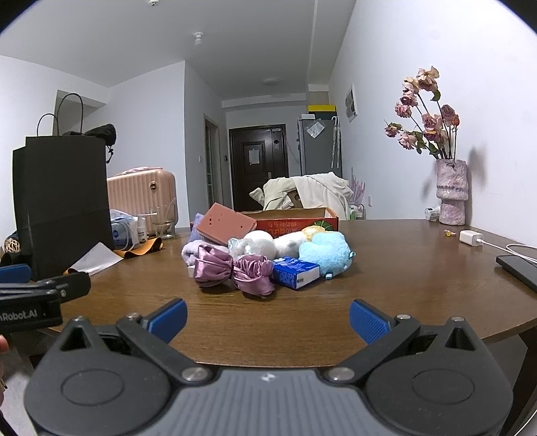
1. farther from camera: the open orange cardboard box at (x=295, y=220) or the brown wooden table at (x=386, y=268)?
The open orange cardboard box
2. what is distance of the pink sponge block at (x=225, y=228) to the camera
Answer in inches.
Roughly 18.5 inches
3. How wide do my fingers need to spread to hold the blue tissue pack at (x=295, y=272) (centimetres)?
Roughly 6.6 centimetres
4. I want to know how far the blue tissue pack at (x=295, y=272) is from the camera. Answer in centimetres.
Roughly 33.7 centimetres
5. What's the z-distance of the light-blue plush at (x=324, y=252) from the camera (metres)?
Roughly 0.379 metres
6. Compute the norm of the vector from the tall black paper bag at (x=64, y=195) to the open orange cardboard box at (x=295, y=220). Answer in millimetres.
Roughly 536 millimetres
